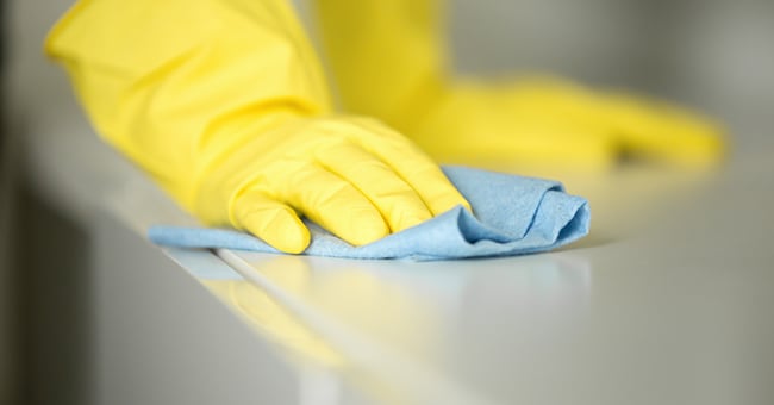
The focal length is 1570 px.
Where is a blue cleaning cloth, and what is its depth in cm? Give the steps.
Pixel: (448, 231)
Edge pixels: (155, 242), (587, 210)
Apparent span = sqrt((587 - 155)**2 + (242 - 210)**2) = 433 px
True span ~ 27.0 cm
Depth = focal length * true span / apparent span = 1570 * 27.0 / 433 = 97.9 cm
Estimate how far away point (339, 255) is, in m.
0.958
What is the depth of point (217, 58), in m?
1.188
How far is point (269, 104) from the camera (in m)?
1.180
